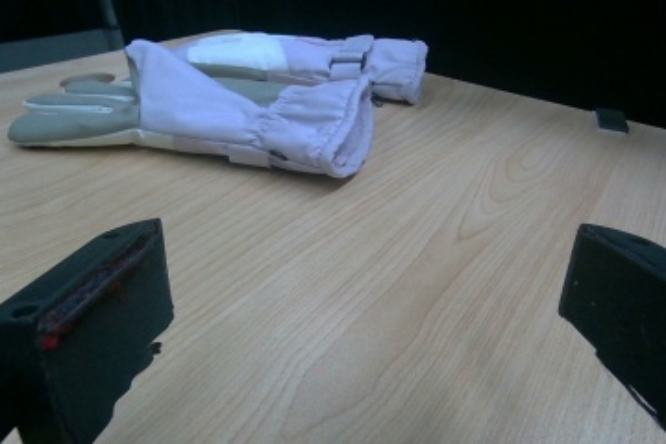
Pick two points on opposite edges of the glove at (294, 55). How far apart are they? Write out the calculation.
Physical span ≈ 21.4 cm
Endpoints: (192, 41), (422, 73)
Span in pixels = sqrt((422 - 192)^2 + (73 - 41)^2) = 232 px
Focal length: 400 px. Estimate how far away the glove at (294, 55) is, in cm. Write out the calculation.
Depth = focal length * physical span / span in pixels = 400 * 21.4 / 232 = 36.9 cm
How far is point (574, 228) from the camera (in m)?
0.217
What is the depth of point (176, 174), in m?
0.252
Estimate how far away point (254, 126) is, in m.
0.245
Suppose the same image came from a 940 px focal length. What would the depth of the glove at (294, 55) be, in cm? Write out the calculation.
Depth = focal length * physical span / span in pixels = 940 * 21.4 / 232 = 86.7 cm
